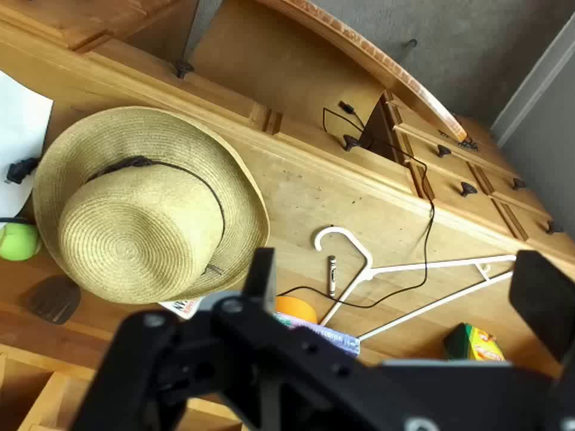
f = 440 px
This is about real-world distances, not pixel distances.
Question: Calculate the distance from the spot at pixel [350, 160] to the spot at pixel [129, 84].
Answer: 32.0 centimeters.

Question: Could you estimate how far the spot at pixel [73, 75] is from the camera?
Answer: 55.7 centimeters.

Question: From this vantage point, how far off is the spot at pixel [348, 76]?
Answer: 78.8 centimeters.

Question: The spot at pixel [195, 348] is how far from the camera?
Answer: 11.1 centimeters.

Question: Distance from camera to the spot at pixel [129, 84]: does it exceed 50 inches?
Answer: No.

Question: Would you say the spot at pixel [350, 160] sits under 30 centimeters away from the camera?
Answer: No.

